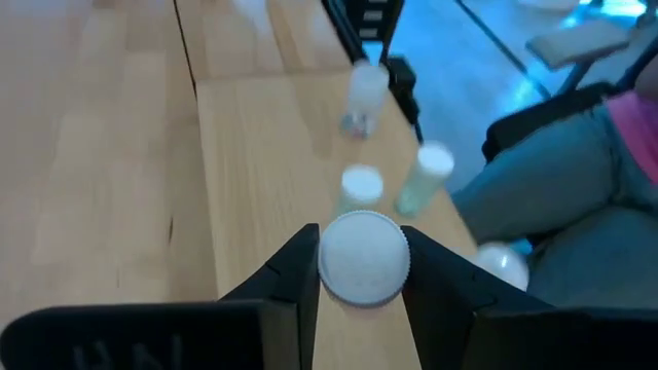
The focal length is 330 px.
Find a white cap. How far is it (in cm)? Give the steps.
Position in the image: (364, 260)
Edge pixels: (364, 211), (364, 307)
Size in the image = 307 - 211 = 96 px
Physical size ≈ 2.7 cm
Distance = focal length * physical size / size in the image = 330 * 2.7 / 96 = 9.3 cm
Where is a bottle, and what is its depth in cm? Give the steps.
Position in the image: (430, 171)
Edge pixels: (409, 173), (440, 187)
Size in the image = sqrt((440 - 409)^2 + (187 - 173)^2) = 34 px
Physical size ≈ 2.4 cm
Distance = focal length * physical size / size in the image = 330 * 2.4 / 34 = 23.3 cm
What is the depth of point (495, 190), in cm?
72.5
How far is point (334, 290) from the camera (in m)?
0.09
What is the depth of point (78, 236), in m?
0.27
